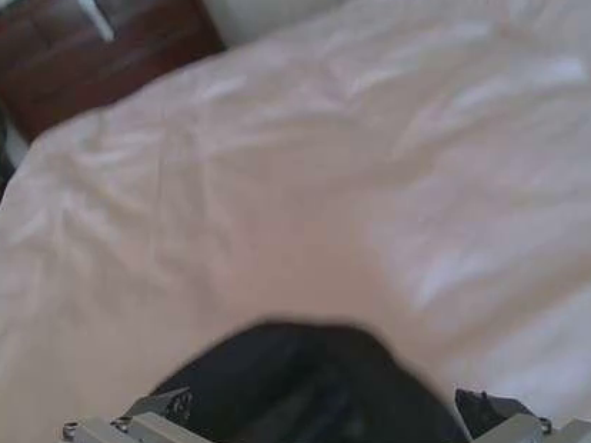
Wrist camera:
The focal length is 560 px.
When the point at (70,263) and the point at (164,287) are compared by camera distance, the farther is the point at (70,263).
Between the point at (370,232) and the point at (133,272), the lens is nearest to the point at (370,232).
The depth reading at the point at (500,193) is 591 mm.
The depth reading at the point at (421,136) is 753 mm.
